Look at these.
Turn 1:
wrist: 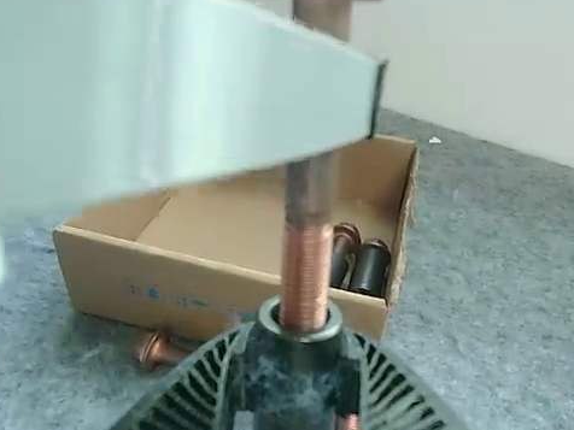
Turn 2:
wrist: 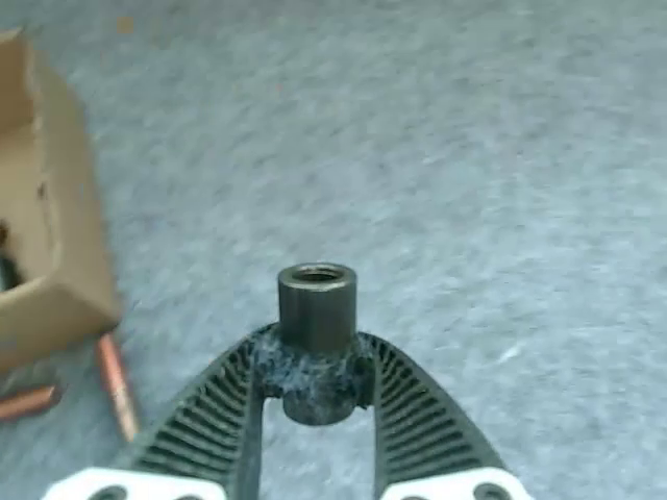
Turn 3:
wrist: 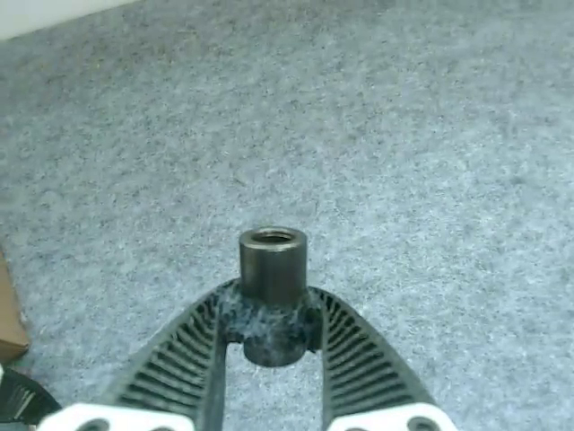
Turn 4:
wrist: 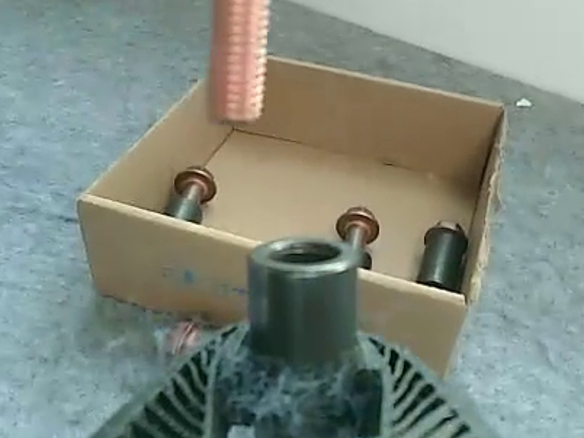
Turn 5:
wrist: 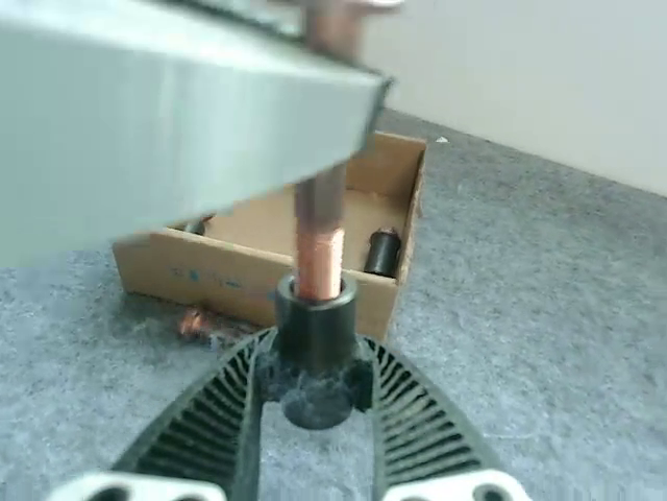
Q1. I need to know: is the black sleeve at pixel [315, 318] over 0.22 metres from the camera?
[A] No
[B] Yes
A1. A

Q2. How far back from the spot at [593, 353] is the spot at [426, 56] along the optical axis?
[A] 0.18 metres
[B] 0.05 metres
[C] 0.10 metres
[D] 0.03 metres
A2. A

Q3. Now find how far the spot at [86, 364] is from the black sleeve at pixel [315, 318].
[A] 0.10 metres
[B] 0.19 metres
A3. B

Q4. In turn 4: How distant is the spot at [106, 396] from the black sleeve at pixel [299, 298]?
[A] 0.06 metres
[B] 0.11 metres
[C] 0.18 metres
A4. C

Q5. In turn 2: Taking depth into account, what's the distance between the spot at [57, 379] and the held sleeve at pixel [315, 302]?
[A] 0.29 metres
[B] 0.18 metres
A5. B

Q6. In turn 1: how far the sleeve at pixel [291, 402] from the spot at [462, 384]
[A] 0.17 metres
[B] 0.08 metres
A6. A

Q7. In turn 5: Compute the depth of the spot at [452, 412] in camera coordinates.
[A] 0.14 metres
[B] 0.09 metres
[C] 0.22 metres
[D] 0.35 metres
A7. B

